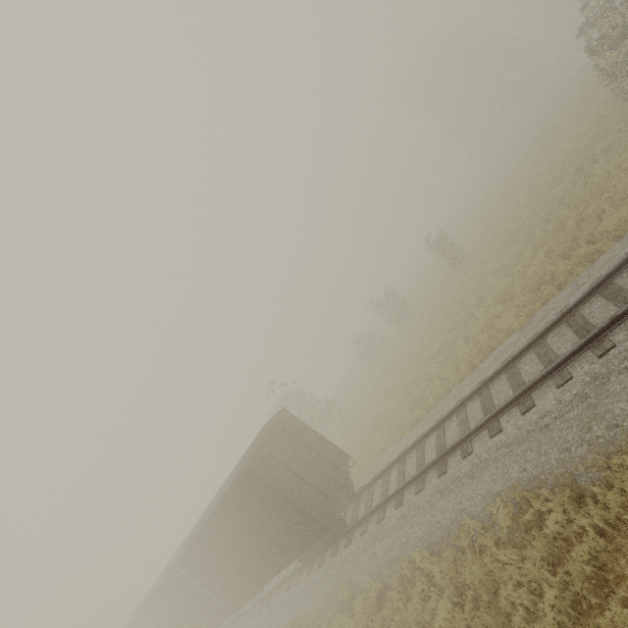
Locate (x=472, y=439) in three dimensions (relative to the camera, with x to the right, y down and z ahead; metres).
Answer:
(4.44, 3.51, 8.80)

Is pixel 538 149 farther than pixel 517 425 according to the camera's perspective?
Yes

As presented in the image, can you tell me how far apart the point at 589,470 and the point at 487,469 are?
237cm

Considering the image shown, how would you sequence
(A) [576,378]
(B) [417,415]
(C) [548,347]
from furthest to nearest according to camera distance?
(B) [417,415], (C) [548,347], (A) [576,378]

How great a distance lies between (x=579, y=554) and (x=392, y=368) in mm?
17600

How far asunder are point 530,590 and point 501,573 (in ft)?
1.89

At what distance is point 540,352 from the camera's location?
8484 millimetres

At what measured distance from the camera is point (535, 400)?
7.63 m

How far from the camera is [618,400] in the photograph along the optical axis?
5930mm

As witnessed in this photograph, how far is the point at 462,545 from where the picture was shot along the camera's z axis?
7.07 metres

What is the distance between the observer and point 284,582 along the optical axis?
47.9 ft

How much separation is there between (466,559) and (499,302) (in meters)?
9.99

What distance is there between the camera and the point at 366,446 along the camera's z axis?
1709cm

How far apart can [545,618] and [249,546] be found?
1102 centimetres

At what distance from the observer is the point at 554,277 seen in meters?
11.2

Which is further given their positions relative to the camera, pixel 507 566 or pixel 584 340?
pixel 584 340

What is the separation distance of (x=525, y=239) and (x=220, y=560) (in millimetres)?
20126

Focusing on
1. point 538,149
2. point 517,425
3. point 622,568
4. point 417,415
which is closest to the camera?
point 622,568

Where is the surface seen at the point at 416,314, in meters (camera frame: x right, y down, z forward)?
(8.81, 0.04, 26.98)

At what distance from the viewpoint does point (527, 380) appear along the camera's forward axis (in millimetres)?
8344

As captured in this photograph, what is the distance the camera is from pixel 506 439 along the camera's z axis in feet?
25.4

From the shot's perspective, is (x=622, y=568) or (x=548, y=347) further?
(x=548, y=347)

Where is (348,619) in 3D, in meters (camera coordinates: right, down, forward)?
(1.03, 9.04, 9.29)
